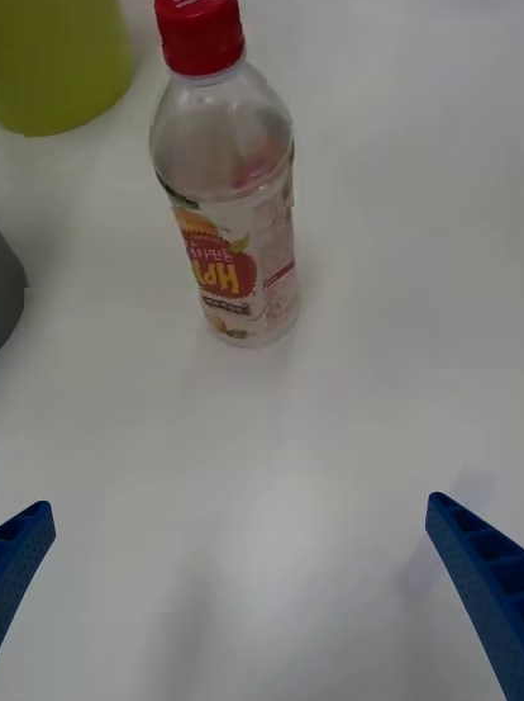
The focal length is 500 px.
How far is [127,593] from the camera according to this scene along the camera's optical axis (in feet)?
0.921

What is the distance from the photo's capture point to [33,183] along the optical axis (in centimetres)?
44.6

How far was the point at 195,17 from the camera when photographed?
17.4 centimetres

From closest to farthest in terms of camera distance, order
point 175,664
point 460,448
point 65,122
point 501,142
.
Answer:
1. point 175,664
2. point 460,448
3. point 501,142
4. point 65,122

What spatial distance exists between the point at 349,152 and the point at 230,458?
27.7 cm

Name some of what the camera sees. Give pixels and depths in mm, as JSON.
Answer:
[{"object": "plastic bottle", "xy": [228, 180], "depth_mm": 220}]

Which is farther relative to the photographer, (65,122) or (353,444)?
(65,122)

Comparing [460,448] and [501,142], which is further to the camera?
[501,142]

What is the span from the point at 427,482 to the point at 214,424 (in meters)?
0.136

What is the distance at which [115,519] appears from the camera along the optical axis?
11.86 inches

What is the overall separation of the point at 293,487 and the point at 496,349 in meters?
0.163

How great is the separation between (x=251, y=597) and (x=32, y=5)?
44.8cm

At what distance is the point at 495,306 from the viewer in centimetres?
34.8

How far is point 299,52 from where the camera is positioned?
0.496 m

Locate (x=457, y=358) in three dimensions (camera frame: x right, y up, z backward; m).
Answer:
(0.129, -0.005, -0.333)

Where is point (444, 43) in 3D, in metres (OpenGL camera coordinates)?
(0.172, 0.287, -0.482)

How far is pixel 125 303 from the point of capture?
1.232 feet

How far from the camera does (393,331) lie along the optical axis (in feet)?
1.135
